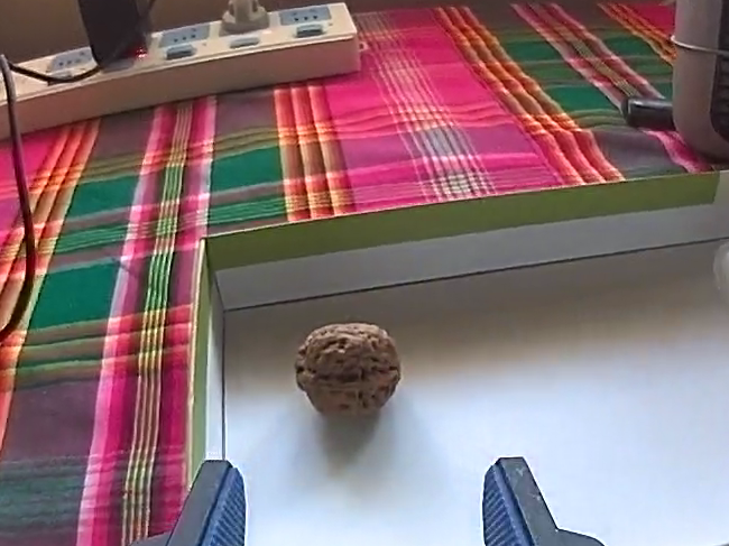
In OpenGL-style texture coordinates with v = 0 at the bottom of the image, which has the smaller v, the walnut or the power strip? the walnut
If a point cloud filter discards everything nearer than a cutoff distance, which of the walnut or the power strip could survive while the other is cut? the power strip
If this photo were converted to a disparity image with closer points shown lighter, which would be lighter, the walnut or the power strip? the walnut
Suppose two grippers wait at opposite side edges of the image. Which one, left or right, has the longer reach to the white tray at [563, 331]? left
For a grab at the centre of this view, which way should the robot correct to get the white tray at [563, 331], right or left? right
